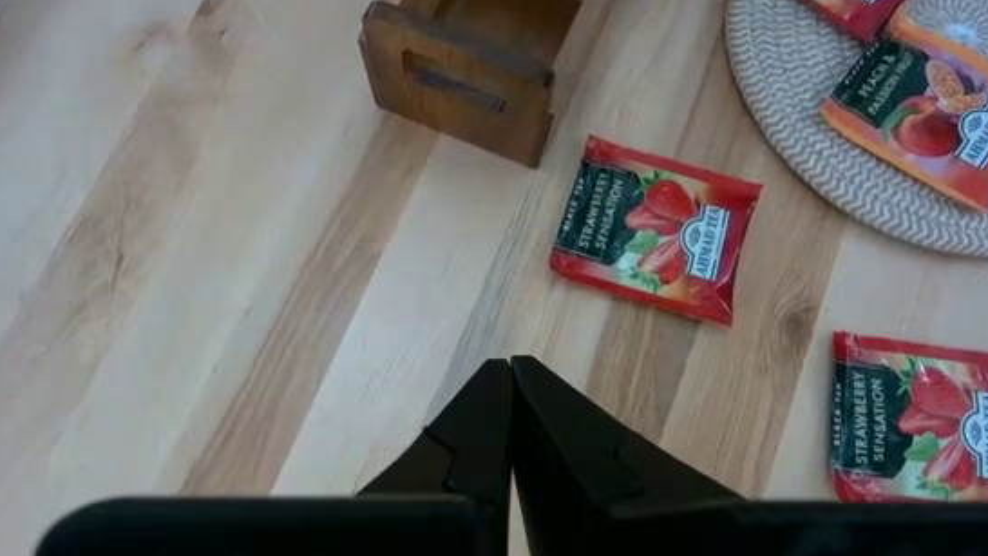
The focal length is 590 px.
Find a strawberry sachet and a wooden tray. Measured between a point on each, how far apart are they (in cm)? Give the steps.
Strawberry sachet: at (650, 236), depth ≈ 24.0 cm
Wooden tray: at (465, 82), depth ≈ 21.4 cm
Difference across the image ≈ 9.3 cm
Depth difference = 24.0 - 21.4 = 2.6 cm
Total distance = √(difference across the image² + depth difference²) = √(9.3² + 2.6²) = 9.7 cm
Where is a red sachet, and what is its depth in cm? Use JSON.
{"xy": [929, 440], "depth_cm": 22.1}
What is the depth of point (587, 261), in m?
0.239
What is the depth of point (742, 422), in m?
0.228
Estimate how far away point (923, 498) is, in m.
0.217
